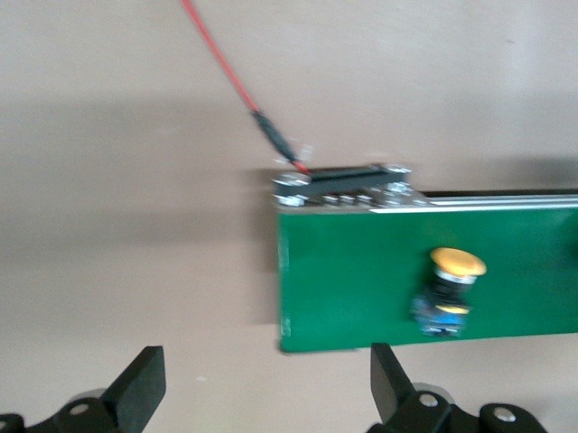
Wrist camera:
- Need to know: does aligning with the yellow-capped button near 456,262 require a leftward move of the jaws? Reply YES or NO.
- NO
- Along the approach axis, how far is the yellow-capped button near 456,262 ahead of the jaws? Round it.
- 14 cm
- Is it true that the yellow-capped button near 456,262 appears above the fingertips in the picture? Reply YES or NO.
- YES
